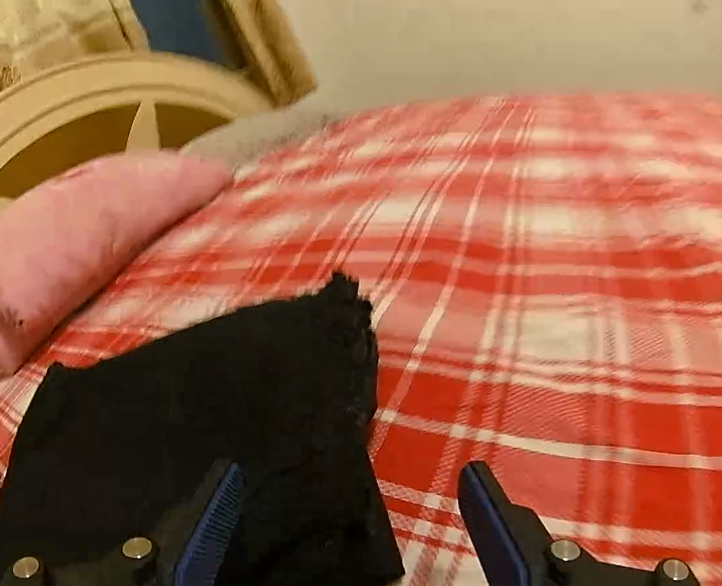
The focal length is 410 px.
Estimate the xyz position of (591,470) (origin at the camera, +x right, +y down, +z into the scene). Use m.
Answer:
(0.107, 0.076, 0.152)

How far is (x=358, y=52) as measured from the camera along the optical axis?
5.154 ft

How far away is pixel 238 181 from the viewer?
84.0cm

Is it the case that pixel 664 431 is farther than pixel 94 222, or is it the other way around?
pixel 94 222

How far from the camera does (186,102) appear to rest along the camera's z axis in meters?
1.213

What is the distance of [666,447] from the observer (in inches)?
5.72

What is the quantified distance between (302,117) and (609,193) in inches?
39.39

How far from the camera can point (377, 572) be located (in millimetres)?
129

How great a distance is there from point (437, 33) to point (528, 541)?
6.130 feet

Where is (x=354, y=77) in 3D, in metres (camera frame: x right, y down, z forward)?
(-0.023, -0.965, 1.636)

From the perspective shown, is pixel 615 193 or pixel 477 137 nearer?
pixel 615 193

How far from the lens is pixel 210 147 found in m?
0.957

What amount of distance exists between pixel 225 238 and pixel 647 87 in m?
1.989

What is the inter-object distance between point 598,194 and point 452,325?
0.264 metres

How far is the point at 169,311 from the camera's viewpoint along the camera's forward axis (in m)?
0.409

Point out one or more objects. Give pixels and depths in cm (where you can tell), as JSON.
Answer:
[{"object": "red plaid bed", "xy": [610, 368], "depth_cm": 19.8}, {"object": "black pants", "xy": [210, 434]}]

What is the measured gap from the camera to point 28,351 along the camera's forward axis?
445 mm

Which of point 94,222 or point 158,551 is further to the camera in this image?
point 94,222
